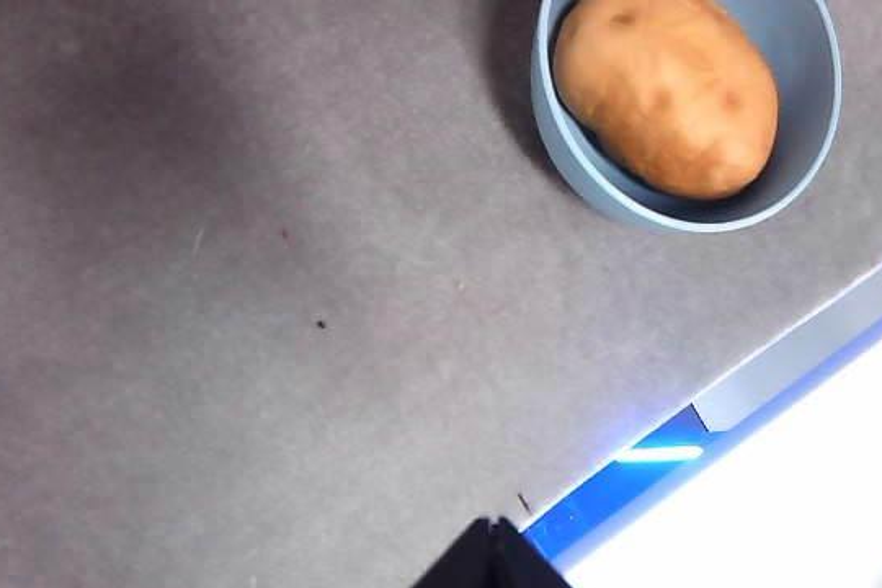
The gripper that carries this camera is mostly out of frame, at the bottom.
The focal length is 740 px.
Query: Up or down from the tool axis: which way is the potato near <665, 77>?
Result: Up
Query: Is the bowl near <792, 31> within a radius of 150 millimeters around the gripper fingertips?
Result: No
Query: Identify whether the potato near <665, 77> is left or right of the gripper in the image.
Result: Right
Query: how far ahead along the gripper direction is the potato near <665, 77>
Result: 183 millimeters
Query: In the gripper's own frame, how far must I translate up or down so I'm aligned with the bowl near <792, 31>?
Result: 101 millimeters up
